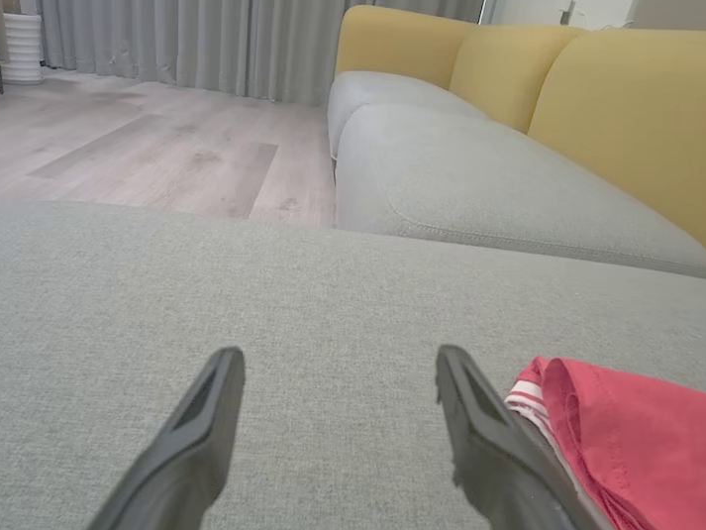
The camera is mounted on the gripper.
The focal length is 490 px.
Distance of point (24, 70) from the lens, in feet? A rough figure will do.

9 feet

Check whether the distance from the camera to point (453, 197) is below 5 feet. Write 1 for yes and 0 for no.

1

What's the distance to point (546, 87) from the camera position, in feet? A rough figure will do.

5 feet

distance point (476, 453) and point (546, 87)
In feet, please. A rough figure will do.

6 feet

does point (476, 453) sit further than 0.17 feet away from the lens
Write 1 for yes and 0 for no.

1

